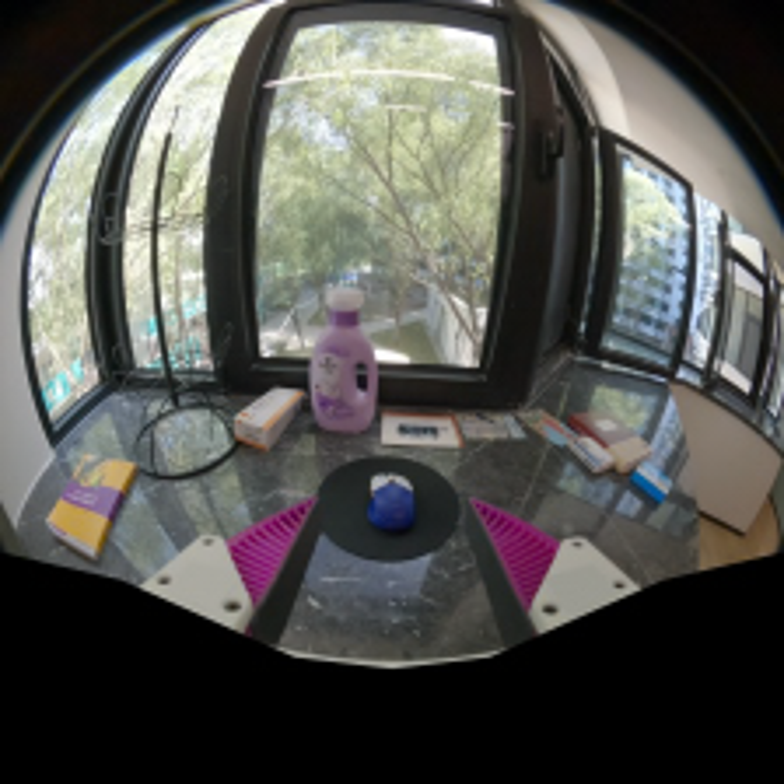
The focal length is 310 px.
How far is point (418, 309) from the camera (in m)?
0.663
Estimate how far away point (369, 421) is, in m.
0.607
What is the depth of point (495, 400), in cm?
70.9
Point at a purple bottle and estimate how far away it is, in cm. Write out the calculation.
Pixel: (337, 404)
Opposite edges: (313, 360), (372, 360)
Size in the image = 372 - 313 = 59 px
True size ≈ 10.7 cm
Distance from the camera = focal length * true size / size in the image = 310 * 10.7 / 59 = 56.2 cm
